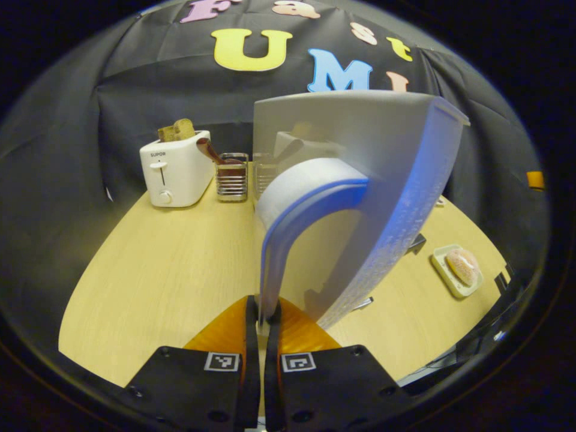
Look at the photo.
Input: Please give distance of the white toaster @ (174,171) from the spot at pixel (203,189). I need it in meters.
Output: around 0.126 m
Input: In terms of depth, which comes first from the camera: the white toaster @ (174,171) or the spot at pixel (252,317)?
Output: the spot at pixel (252,317)
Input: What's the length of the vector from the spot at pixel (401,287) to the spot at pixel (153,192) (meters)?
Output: around 0.513 m
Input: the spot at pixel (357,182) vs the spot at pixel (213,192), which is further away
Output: the spot at pixel (213,192)
